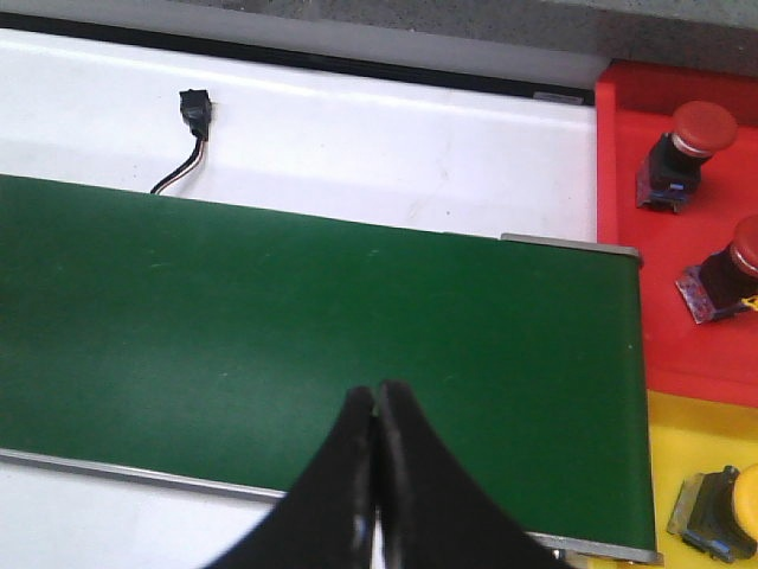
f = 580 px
(1) For the round red-capped push button located at [706, 127], what's the left/right correction for the gripper (mm)?
Solution: right by 194
(2) For the red plastic tray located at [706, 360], what's the left/right correction for the gripper (mm)?
Solution: right by 201
(3) For the yellow button located at [746, 485], what's the left/right correction for the gripper (mm)?
Solution: right by 163
